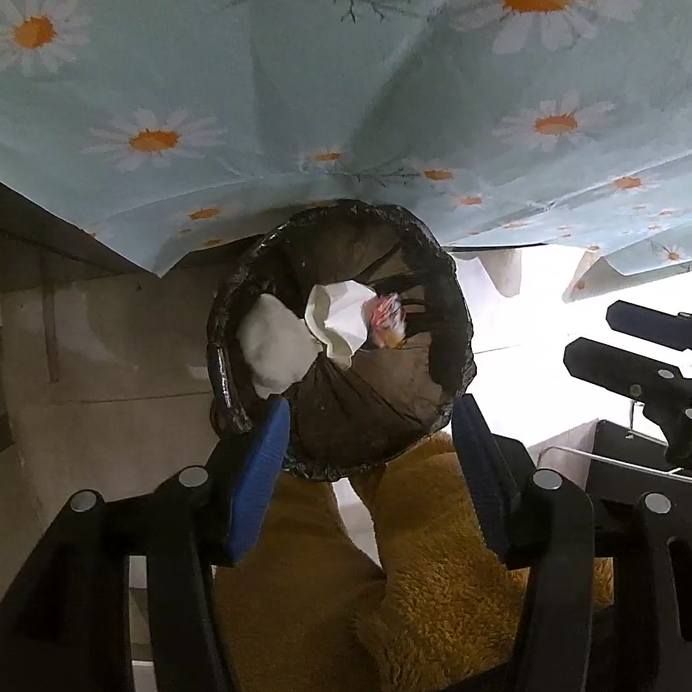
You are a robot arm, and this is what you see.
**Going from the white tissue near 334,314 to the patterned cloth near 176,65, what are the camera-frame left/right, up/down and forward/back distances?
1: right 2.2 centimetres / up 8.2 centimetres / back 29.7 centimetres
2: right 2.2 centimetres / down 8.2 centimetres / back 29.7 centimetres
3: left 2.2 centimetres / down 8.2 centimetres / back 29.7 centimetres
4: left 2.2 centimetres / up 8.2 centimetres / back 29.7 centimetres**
4

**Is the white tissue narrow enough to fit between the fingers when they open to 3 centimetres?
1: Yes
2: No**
2

